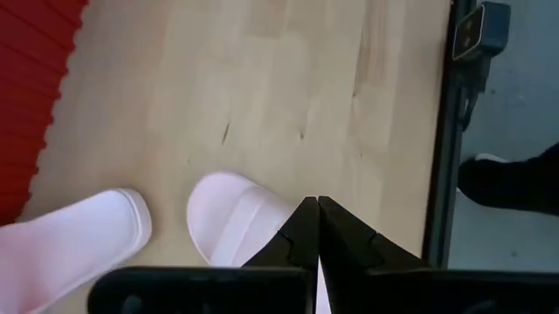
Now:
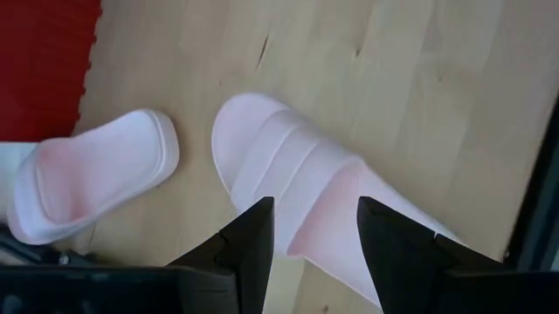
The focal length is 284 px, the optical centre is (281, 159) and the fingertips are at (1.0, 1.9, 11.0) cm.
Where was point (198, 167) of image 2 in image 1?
[171, 239]
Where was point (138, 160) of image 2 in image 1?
[110, 237]
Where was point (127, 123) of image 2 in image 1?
[97, 202]
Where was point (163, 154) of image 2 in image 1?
[139, 230]
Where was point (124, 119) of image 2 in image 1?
[94, 198]
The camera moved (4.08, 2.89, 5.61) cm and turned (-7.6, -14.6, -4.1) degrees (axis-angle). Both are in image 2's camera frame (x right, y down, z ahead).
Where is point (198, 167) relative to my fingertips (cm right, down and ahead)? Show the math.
In image 1: (171, 239)
Lens distortion: small
Corrected for the turn = (171, 239) rotated by (7.6, 14.6, 4.1) degrees = (246, 191)
Shift in x = 246 - 198 = 48 px
Pixels from centre = 246 - 281 = -35 px
Depth = (focal length * move right - pixels from centre * move ahead) / shift = (284 * 4.08 - (-35) * 5.61) / 48 = (1158.72 - (-196.35)) / 48 = 1355.07 / 48 = 28.2 cm
Right of the camera = (x - centre x) * depth / focal length = (198 - 281) * 28.2 / 284 = -8.2 cm
Down from the camera = (y - centre y) * depth / focal length = (167 - 159) * 28.2 / 284 = 0.8 cm
Offset = (right, down, depth) - fingertips = (-8.2, 0.8, 28.2) - (1.0, 1.9, 11.0) = (-9.2, -1.1, 17.2) cm
Would closing now pinch that exact spot? no
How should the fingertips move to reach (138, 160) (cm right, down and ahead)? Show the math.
In image 1: (110, 237)
Lens distortion: small
Corrected for the turn = (110, 237) rotated by (7.6, 14.6, 4.1) degrees = (197, 183)
Shift in x = 197 - 138 = 59 px
Pixels from centre = 197 - 281 = -84 px
Depth = (focal length * move right - pixels from centre * move ahead) / shift = (284 * 4.08 - (-84) * 5.61) / 59 = (1158.72 - (-471.24)) / 59 = 1629.96 / 59 = 27.6 cm
Right of the camera ≈ -14.1 cm
Down from the camera ≈ 0.0 cm
Offset = (right, down, depth) - fingertips = (-14.1, 0.0, 27.6) - (1.0, 1.9, 11.0) = (-15.1, -1.9, 16.6) cm
Would closing now pinch that exact spot? no
